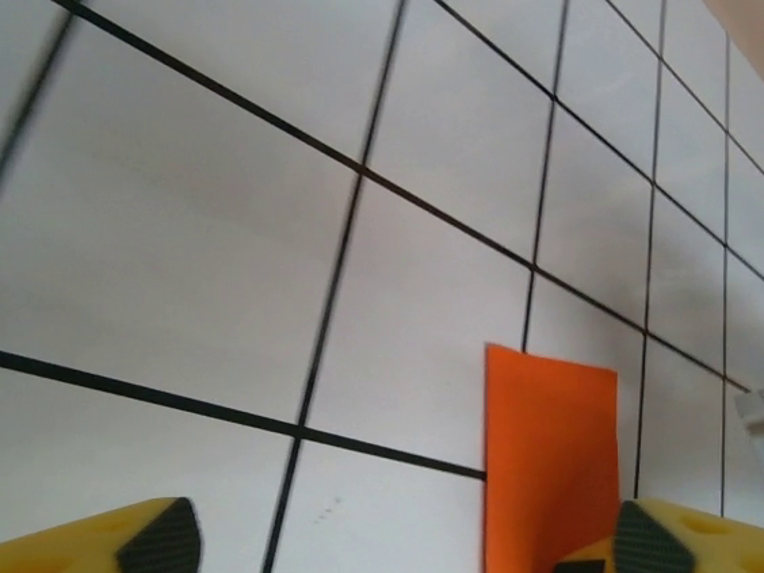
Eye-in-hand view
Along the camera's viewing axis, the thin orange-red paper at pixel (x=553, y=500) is 243 millimeters out.
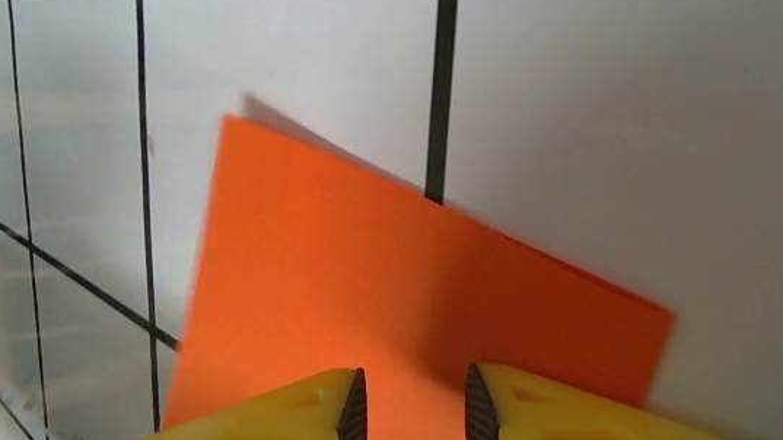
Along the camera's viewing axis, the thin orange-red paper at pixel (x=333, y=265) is 112 millimeters out.
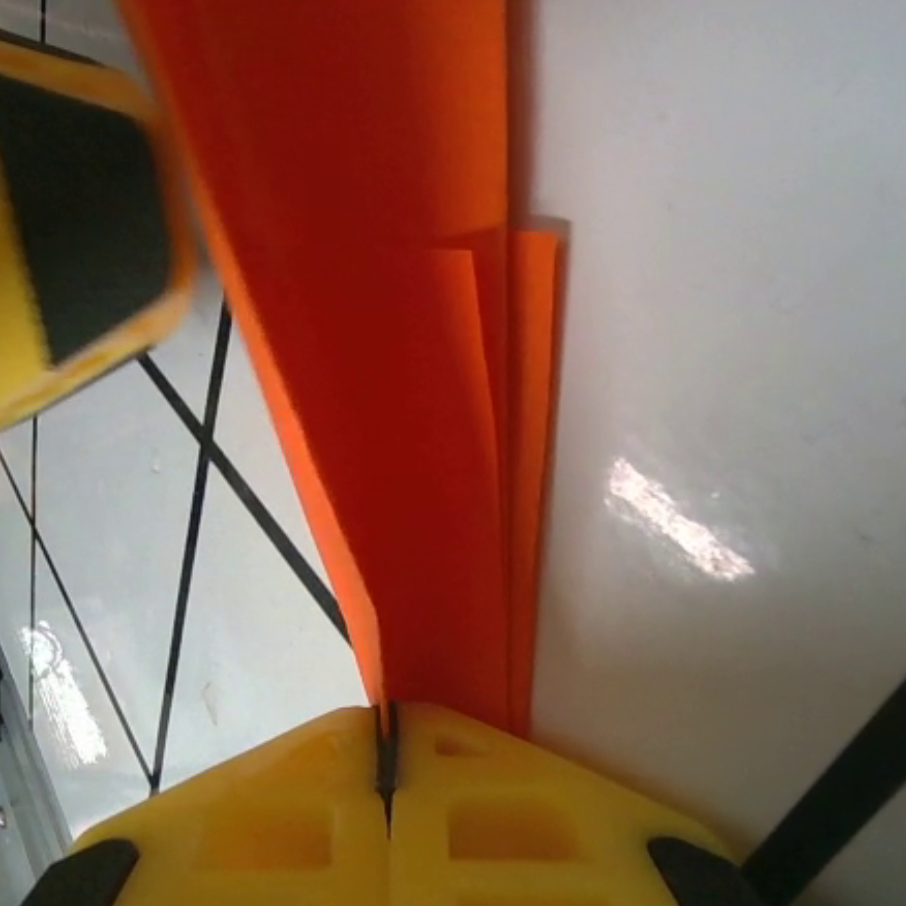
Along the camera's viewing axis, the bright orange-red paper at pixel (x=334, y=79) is 83 millimeters out.
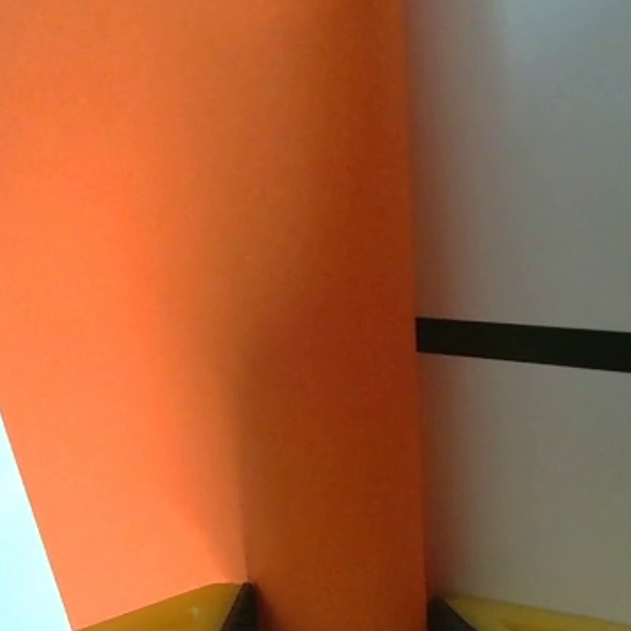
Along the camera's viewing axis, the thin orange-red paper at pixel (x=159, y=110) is 69 millimeters out.
